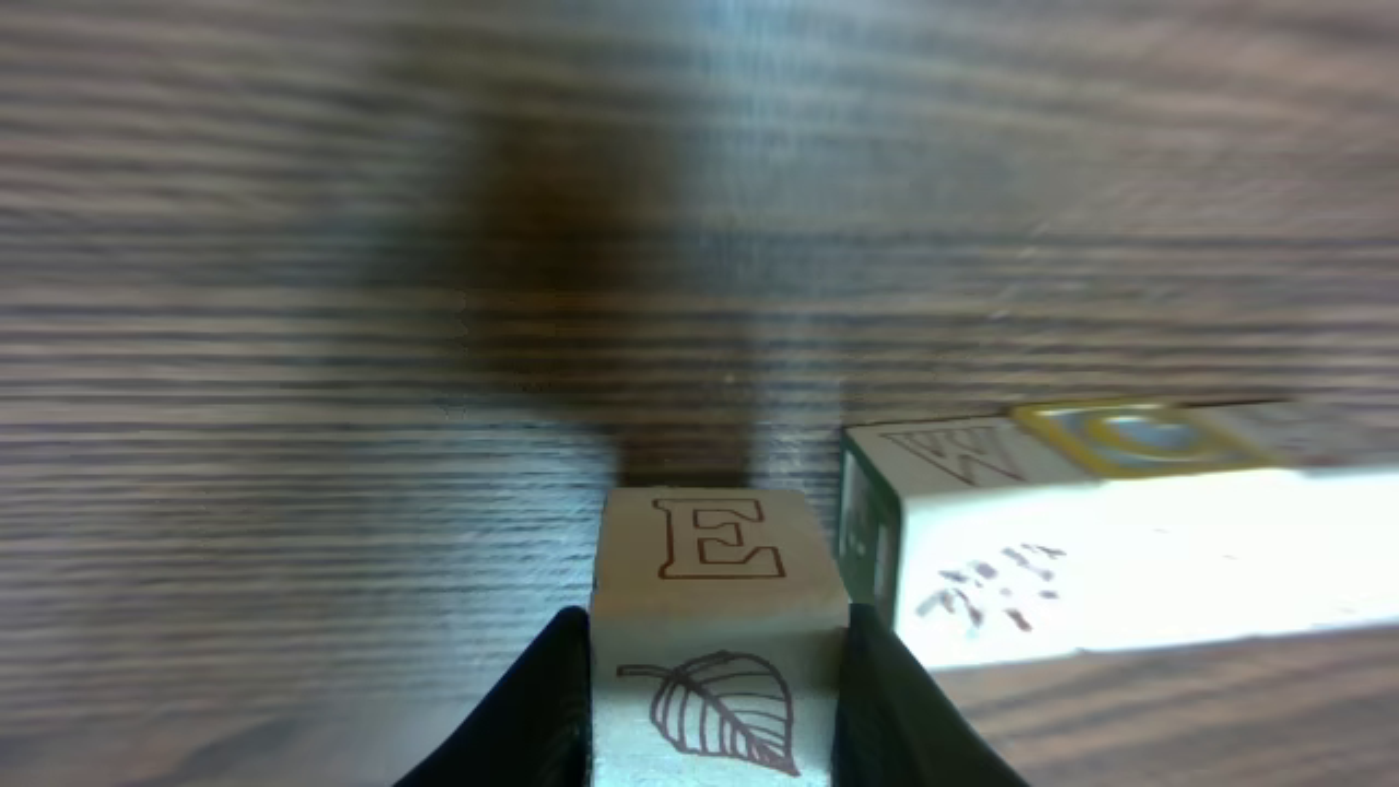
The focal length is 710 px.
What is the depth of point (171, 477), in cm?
11.3
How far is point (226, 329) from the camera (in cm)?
10.6
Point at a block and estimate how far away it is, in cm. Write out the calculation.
Location: (722, 602)
Edge pixels: (591, 637), (842, 637)
Apparent span = 842 - 591 = 251 px
True span: about 3.0 cm
Depth = focal length * true span / apparent span = 710 * 3.0 / 251 = 8.5 cm
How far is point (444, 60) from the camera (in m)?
0.097
